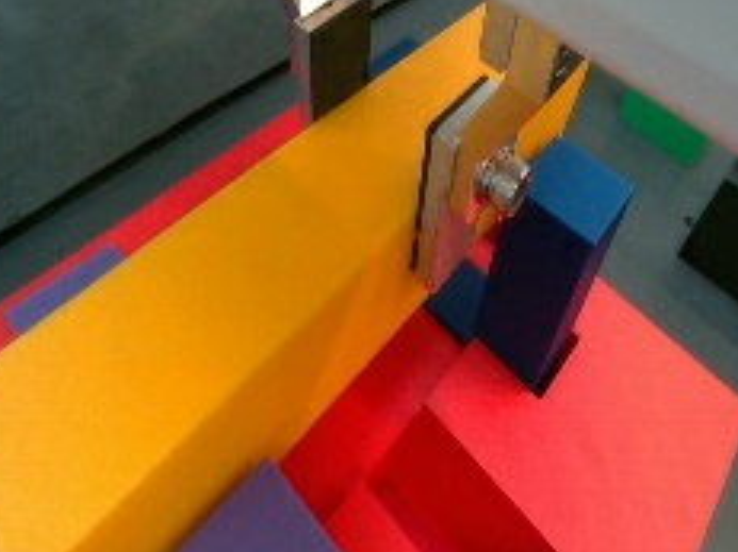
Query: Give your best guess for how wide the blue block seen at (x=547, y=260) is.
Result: about 3.0 cm
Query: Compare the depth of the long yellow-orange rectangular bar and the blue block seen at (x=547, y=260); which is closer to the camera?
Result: the long yellow-orange rectangular bar
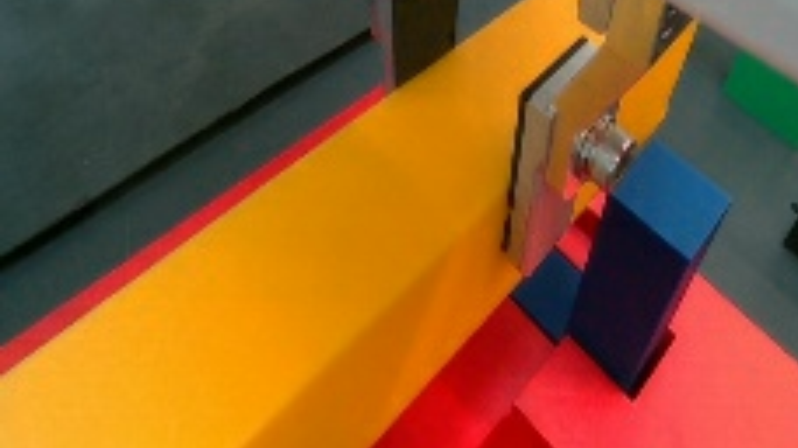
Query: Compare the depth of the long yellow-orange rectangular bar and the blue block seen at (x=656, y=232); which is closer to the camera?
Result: the long yellow-orange rectangular bar
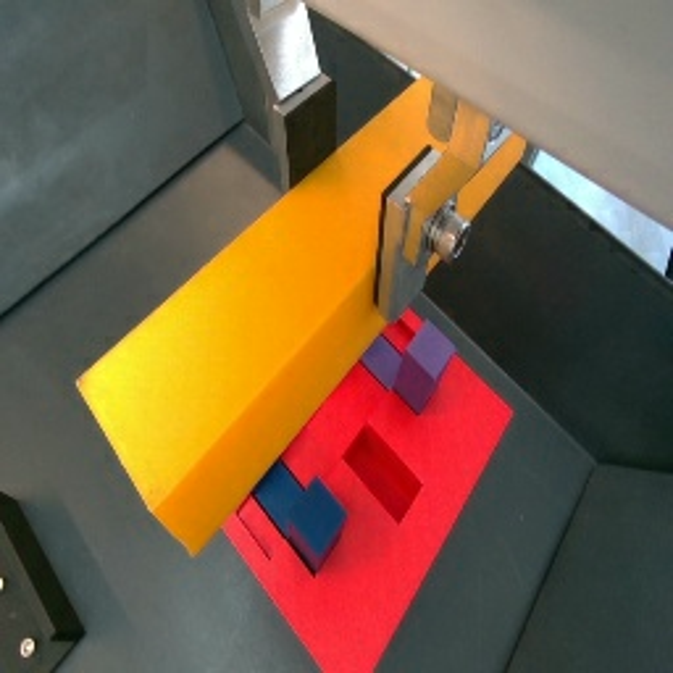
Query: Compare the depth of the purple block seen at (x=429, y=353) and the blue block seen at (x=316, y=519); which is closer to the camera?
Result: the blue block
